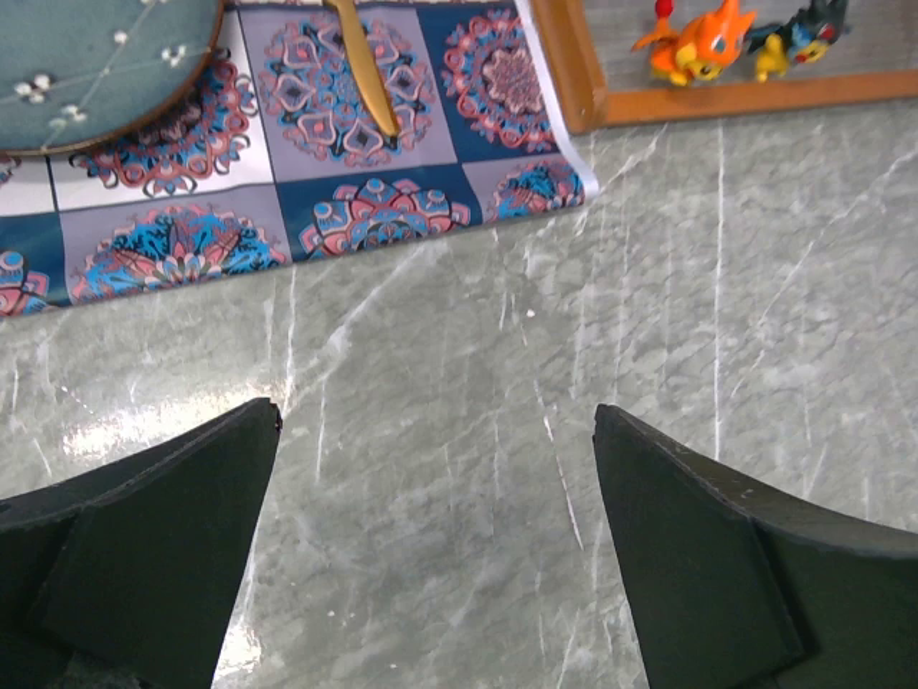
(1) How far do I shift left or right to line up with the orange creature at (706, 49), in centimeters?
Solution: Right by 15.6 centimeters.
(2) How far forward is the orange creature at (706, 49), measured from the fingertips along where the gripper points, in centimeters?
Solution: 28.0 centimeters.
